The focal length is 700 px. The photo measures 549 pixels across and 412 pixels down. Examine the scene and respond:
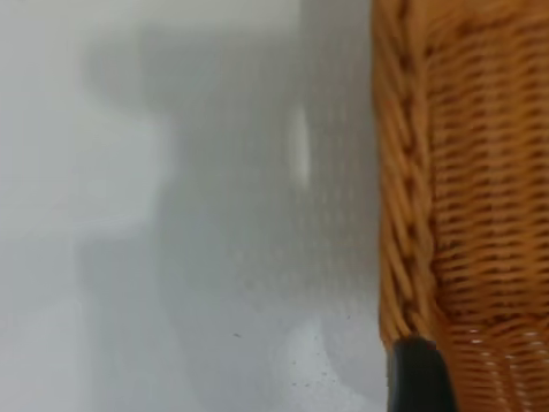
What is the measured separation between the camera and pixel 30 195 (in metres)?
0.29

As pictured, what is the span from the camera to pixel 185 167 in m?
0.30

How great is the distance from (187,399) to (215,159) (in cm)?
10.7

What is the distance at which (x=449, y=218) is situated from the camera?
0.30 metres

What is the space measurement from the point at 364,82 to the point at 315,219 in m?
0.06

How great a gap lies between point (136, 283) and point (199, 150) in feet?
0.21

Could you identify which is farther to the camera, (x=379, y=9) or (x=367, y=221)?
(x=367, y=221)

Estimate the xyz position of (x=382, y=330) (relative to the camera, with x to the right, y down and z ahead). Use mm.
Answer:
(34, 39, 219)

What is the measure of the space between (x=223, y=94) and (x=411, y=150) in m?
0.11

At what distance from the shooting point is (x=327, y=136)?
30.0 cm

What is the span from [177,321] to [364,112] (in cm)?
12.1

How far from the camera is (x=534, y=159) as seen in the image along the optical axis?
0.29 metres

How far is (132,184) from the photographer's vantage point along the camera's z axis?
295 millimetres

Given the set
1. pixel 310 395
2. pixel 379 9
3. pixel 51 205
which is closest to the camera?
pixel 379 9

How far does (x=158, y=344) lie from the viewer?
30.5 centimetres

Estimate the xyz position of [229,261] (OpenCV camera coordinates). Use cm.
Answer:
(-1.9, 2.4, 30.4)

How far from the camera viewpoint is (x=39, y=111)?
0.945 feet

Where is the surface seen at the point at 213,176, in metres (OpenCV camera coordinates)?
(-0.026, -0.012, 0.298)

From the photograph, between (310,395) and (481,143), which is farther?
(310,395)

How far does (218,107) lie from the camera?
0.966 feet

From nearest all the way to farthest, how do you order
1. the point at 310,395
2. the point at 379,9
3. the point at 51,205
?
1. the point at 379,9
2. the point at 51,205
3. the point at 310,395

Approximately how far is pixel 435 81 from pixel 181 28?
4.15 inches

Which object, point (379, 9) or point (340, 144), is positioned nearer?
point (379, 9)
